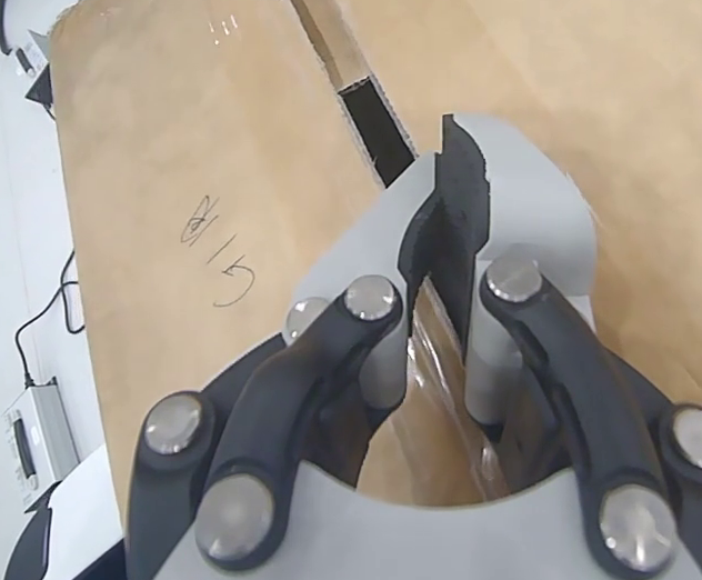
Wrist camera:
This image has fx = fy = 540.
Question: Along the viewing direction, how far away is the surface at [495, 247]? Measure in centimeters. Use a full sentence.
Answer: The z-distance from the camera to the surface at [495, 247] is 9.2 cm.

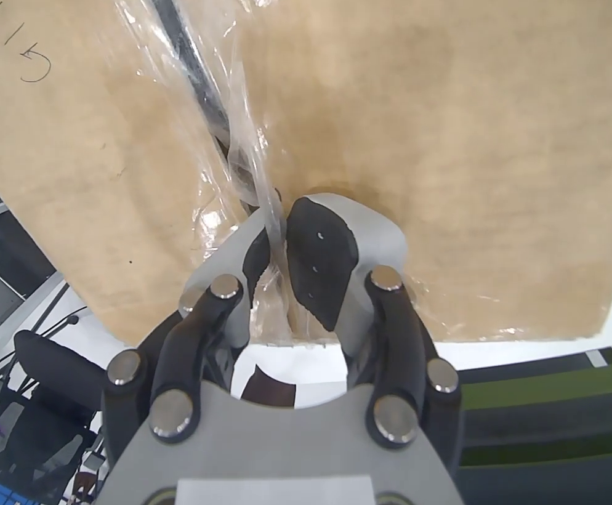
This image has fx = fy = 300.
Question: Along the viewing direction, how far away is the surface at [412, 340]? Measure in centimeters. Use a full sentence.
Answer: The z-distance from the camera to the surface at [412, 340] is 7.8 cm.

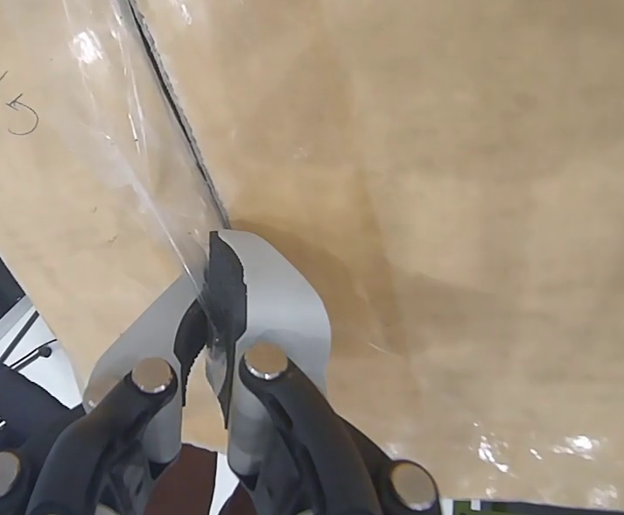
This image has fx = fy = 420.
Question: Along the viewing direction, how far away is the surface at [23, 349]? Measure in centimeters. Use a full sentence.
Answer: The z-distance from the camera to the surface at [23, 349] is 155.2 cm.

